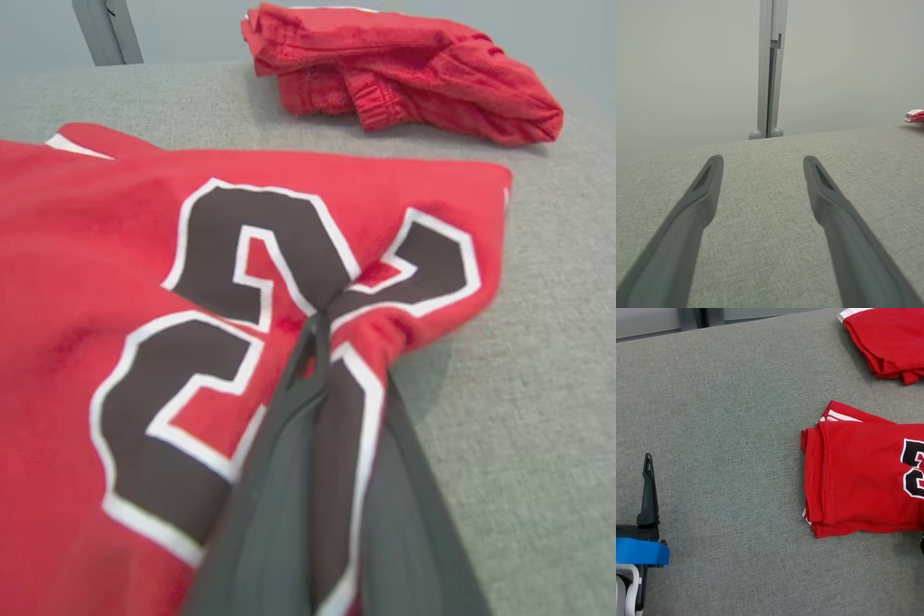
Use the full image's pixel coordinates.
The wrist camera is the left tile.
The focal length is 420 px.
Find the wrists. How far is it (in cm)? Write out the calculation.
Position in the image: (394, 67)
Opposite edges: (252, 59), (546, 89)
Size in pixels = √((546 - 252)² + (89 - 59)²) = 296 px
Real size ≈ 14.4 cm
Distance = focal length × real size / size in pixels = 420 × 14.4 / 296 = 20.4 cm
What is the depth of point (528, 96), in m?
0.202
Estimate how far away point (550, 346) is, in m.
0.143
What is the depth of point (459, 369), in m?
0.136
